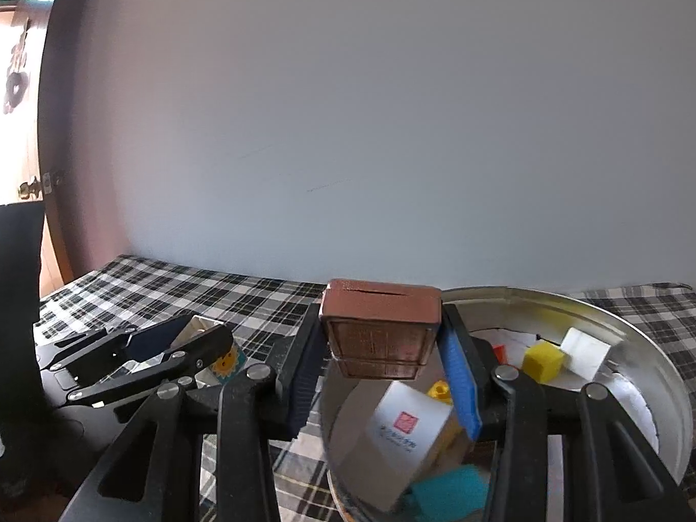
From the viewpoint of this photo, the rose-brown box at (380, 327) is 10.2 centimeters away.
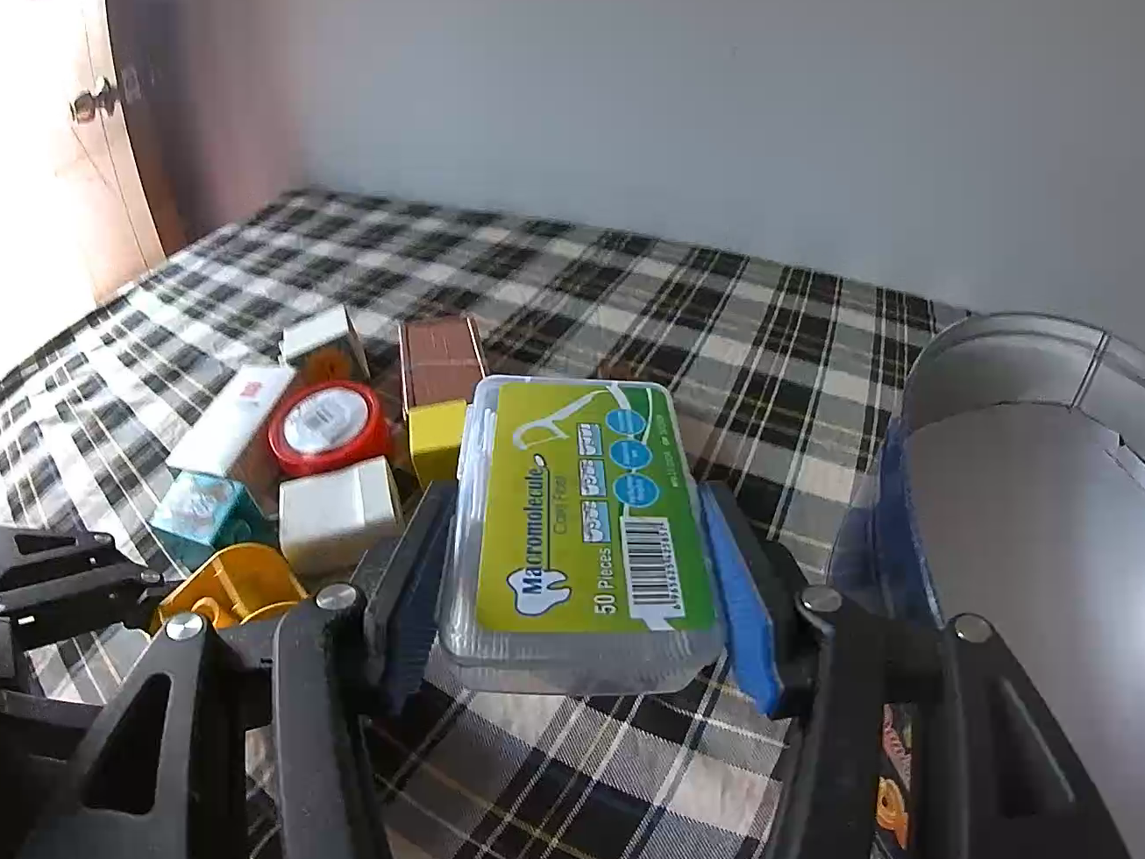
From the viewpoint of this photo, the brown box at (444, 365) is 25.5 centimeters away.
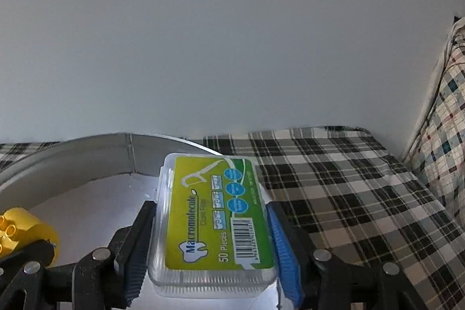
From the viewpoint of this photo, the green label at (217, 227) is 9.6 centimeters away.
